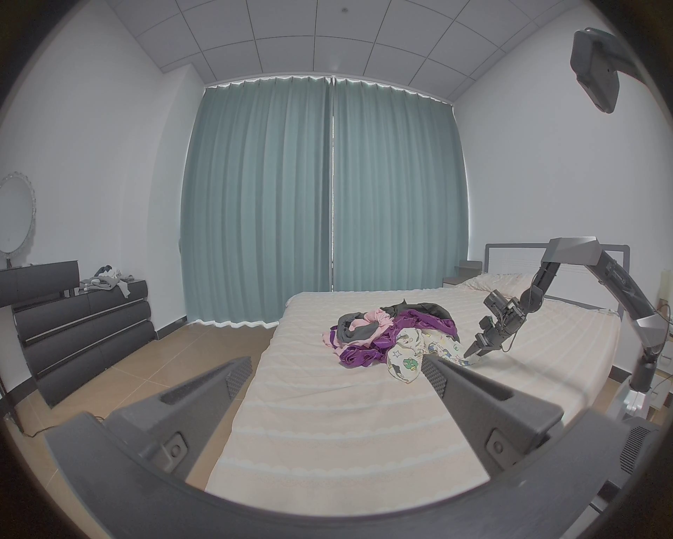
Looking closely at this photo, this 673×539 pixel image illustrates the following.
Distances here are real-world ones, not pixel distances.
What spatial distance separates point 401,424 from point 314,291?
1.52 m

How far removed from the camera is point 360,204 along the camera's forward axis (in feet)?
5.72

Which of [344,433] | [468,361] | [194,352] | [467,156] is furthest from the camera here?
[467,156]

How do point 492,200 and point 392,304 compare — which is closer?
point 392,304

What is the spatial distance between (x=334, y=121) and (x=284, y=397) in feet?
7.44

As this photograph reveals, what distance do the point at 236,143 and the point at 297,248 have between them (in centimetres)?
131.9

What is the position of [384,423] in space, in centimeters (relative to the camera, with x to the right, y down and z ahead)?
(9.8, 30.5, 28.7)

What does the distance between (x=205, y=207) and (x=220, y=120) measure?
105.5cm

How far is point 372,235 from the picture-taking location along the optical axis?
5.870 ft

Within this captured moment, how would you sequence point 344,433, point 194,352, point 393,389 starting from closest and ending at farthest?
1. point 344,433
2. point 393,389
3. point 194,352

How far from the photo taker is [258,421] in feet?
0.93

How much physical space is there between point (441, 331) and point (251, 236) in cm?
170.7

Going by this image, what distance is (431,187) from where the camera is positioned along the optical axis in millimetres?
1816

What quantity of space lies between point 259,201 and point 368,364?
67.50 inches

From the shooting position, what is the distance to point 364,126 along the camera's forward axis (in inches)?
65.68

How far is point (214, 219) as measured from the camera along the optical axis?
159.7 cm

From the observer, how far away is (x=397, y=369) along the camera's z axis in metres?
0.45

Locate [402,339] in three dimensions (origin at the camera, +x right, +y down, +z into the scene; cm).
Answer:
(21.0, 21.8, 52.1)

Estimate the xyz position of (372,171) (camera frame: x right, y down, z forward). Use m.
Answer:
(0.388, -1.014, 1.727)

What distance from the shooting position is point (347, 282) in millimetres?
1804

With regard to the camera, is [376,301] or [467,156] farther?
[467,156]

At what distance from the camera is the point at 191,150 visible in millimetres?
1461

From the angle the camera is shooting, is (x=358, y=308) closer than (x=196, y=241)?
Yes
